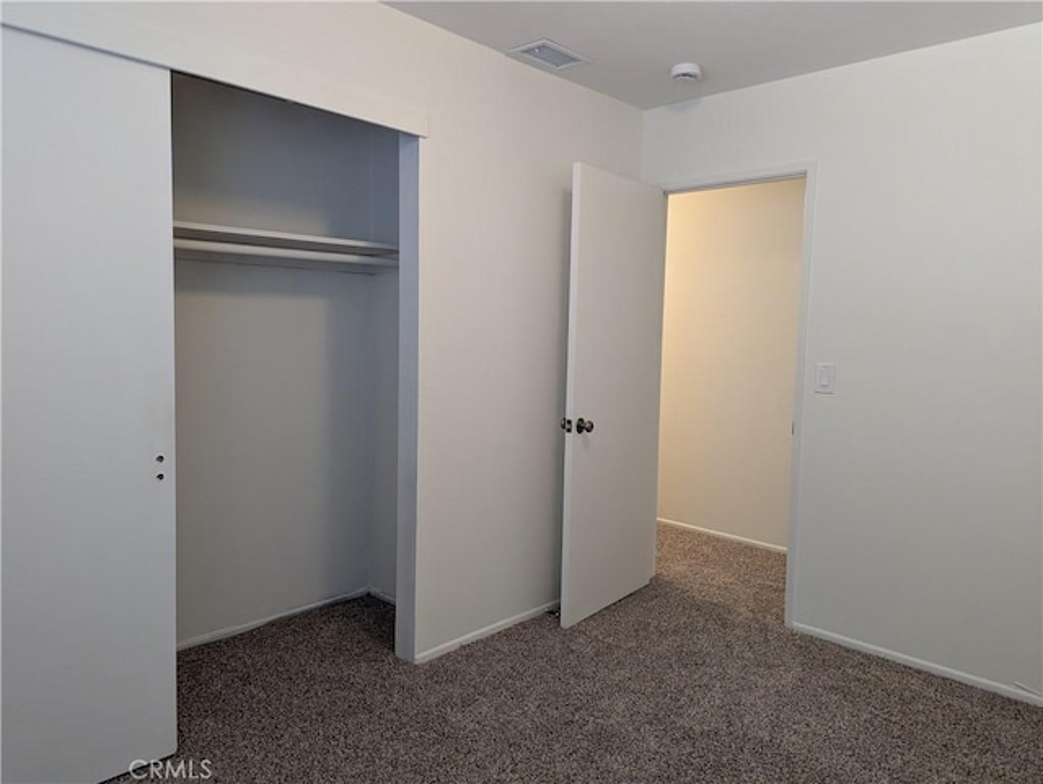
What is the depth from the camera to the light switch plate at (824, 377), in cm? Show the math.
Opposite edges: (826, 363), (823, 394)
Physical span across the view ~ 13.2 cm
Apparent span = sqrt((826 - 823)**2 + (394 - 363)**2) = 31 px
Focal length ~ 770 px
Distance from the camera = focal length * physical span / apparent span = 770 * 13.2 / 31 = 327.9 cm
